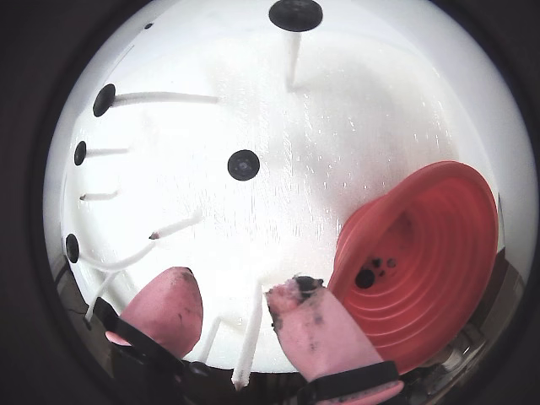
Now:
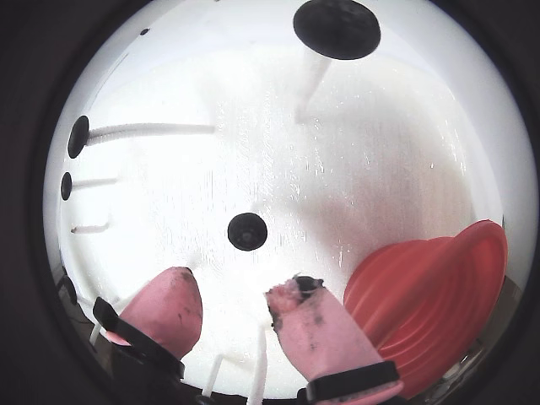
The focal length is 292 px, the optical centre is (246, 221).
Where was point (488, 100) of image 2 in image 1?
[462, 57]
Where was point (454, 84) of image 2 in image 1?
[430, 42]
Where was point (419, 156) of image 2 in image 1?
[397, 112]
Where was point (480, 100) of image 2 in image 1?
[455, 57]
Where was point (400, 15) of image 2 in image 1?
out of view
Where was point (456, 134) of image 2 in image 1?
[431, 90]
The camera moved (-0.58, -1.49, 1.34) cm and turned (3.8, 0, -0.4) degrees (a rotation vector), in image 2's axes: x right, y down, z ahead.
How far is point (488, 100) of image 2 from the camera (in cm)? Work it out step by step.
Match in image 1: (462, 57)
Lens distortion: small
With the camera's turn undone = (462, 57) rotated by (-3.8, 0, 0.4) degrees = (456, 83)
Disparity in x = 456 - 488 = -32 px
Pixels from centre = 456 - 246 = 210 px
Depth = (focal length × move right - pixels from centre × move ahead) / disparity = (292 × (-0.58) - 210 × 1.34) / (-32) = (-169.36 - 281.4) / (-32) = -450.76 / (-32) = 14.1 cm
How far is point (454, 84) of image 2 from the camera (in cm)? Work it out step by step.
Match in image 1: (430, 42)
Lens distortion: small
With the camera's turn undone = (430, 42) rotated by (-3.8, 0, 0.4) degrees = (424, 69)
Disparity in x = 424 - 454 = -30 px
Pixels from centre = 424 - 246 = 178 px
Depth = (focal length × move right - pixels from centre × move ahead) / disparity = (292 × (-0.58) - 178 × 1.34) / (-30) = (-169.36 - 238.52) / (-30) = -407.88 / (-30) = 13.6 cm
